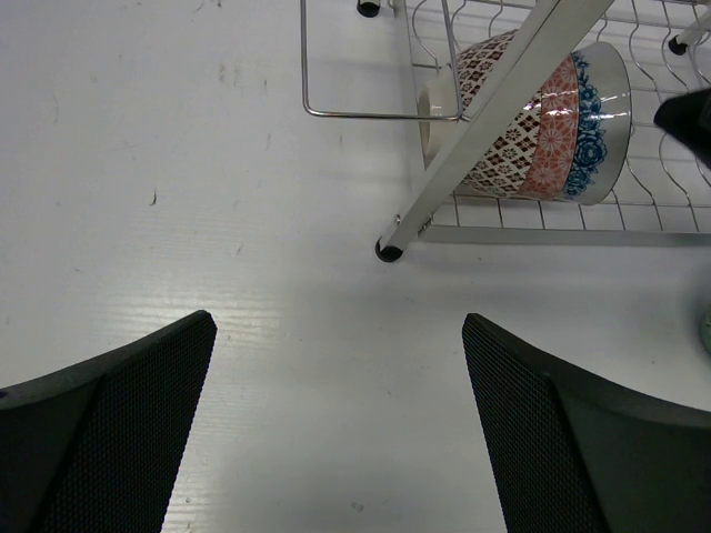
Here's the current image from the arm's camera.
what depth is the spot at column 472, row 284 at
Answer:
Roughly 37.5 cm.
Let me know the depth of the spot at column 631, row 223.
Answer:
Roughly 42.2 cm.
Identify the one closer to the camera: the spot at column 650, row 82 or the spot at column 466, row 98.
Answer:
The spot at column 466, row 98.
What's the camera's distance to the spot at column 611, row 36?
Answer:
Roughly 48.9 cm.
